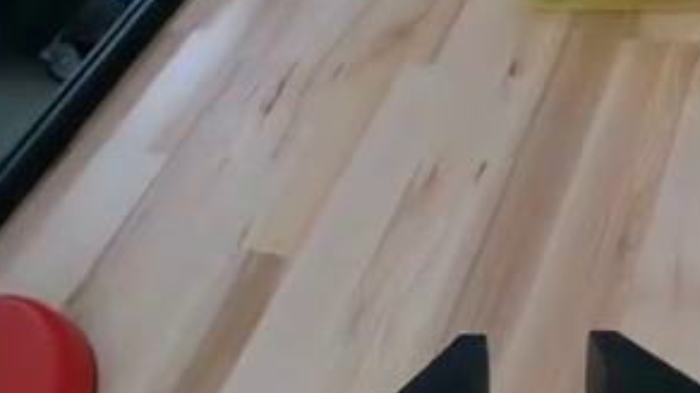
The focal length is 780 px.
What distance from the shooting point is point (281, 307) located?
15.76 inches

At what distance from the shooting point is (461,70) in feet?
1.528

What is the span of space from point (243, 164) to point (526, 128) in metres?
0.174

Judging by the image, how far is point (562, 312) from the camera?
334mm

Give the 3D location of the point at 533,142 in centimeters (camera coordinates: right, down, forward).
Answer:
(9.8, -2.9, 40.6)

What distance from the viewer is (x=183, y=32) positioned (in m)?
0.613

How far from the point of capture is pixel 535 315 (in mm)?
338

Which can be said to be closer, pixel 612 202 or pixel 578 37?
pixel 612 202

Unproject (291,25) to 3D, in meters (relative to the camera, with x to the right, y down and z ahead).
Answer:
(-0.039, -0.120, 0.565)

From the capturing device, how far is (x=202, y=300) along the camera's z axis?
0.425 m

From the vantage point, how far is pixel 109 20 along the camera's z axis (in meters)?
2.495

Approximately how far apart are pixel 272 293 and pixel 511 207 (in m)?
0.131

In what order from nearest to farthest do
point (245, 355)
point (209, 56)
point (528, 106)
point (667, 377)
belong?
point (667, 377), point (245, 355), point (528, 106), point (209, 56)

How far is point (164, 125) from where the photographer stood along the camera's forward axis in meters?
0.543

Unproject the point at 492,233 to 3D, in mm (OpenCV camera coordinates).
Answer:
(70, 18, 377)

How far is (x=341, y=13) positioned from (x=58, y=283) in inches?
9.90

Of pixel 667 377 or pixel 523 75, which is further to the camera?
pixel 523 75

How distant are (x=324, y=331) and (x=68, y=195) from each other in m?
0.234

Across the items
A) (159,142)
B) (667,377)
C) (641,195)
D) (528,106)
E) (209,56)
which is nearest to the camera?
(667,377)

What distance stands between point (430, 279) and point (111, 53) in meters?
0.339

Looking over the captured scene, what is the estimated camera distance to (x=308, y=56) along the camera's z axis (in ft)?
1.750

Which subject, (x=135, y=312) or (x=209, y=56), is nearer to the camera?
(x=135, y=312)

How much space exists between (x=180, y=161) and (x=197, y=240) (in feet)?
0.240
